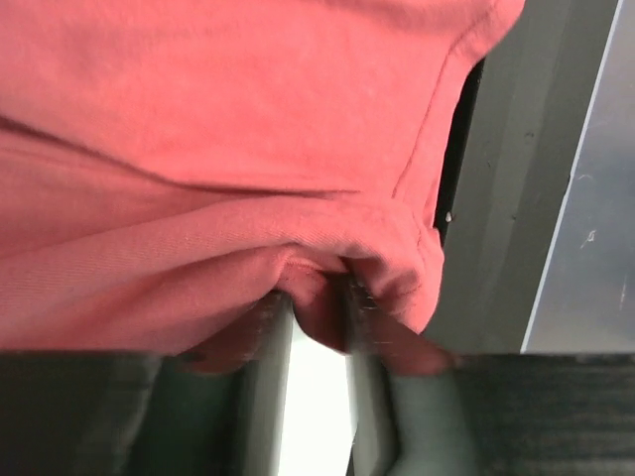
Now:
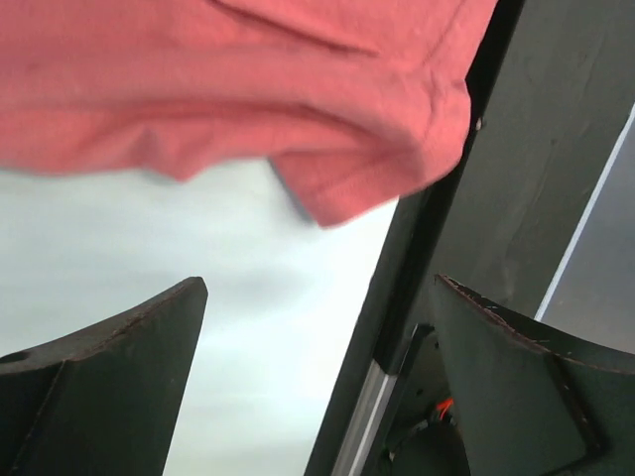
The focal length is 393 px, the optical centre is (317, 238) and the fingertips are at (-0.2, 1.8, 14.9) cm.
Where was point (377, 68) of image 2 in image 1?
[358, 203]
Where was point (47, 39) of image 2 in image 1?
out of view
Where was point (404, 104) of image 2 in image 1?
[394, 233]
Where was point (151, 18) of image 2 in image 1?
[81, 211]
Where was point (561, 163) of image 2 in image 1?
[521, 232]
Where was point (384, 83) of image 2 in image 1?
[369, 216]
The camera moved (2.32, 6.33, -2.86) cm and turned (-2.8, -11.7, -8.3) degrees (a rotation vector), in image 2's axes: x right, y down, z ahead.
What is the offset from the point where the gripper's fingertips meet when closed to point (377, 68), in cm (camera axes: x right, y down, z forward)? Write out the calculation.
Match in image 1: (358, 203)
Lens distortion: small
Corrected for the turn = (358, 203) rotated by (2.8, 11.7, 8.3) degrees = (449, 194)
Shift in y = 194 - 68 = 126 px
Pixels from centre = 194 - 238 = -44 px
Depth = (focal length * move down - pixels from centre * move ahead) / shift = (393 * 6.33 - (-44) * (-2.86)) / 126 = (2487.69 - 125.84) / 126 = 2361.85 / 126 = 18.7 cm
Right of the camera = (x - centre x) * depth / focal length = (377 - 317) * 18.7 / 393 = 2.9 cm
Down from the camera = (y - centre y) * depth / focal length = (68 - 238) * 18.7 / 393 = -8.1 cm
From the fingertips = (right, down, depth) - fingertips = (2.9, -8.1, 18.7) - (-0.2, 1.8, 14.9) = (3.1, -9.9, 3.8) cm
Between the fingers? no
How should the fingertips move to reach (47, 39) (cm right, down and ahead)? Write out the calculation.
Match in image 1: out of view, so can't triangulate
Estimated depth ≈ 13.9 cm
Right of the camera = (x - centre x) * depth / focal length = (47 - 317) * 13.9 / 393 = -9.5 cm
Down from the camera = (y - centre y) * depth / focal length = (39 - 238) * 13.9 / 393 = -7.0 cm
From the fingertips = (right, down, depth) - fingertips = (-9.5, -7.0, 13.9) - (-0.2, 1.8, 14.9) = (-9.3, -8.8, -1.0) cm
Between the fingers? no
